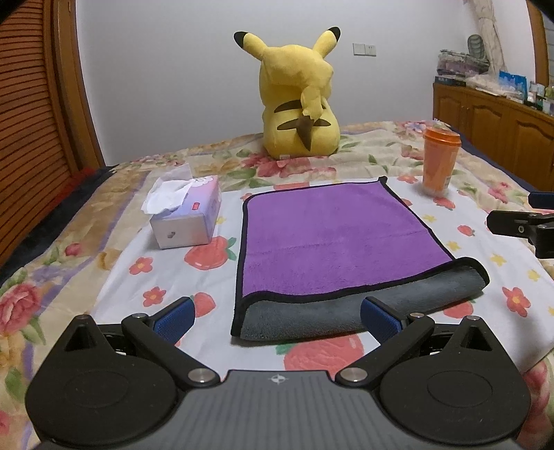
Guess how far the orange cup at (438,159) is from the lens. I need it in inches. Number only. 16.3
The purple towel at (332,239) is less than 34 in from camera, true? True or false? True.
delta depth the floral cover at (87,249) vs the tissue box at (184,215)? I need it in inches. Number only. 2.2
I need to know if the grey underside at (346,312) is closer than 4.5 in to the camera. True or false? False.
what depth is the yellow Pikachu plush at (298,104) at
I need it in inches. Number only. 26.0
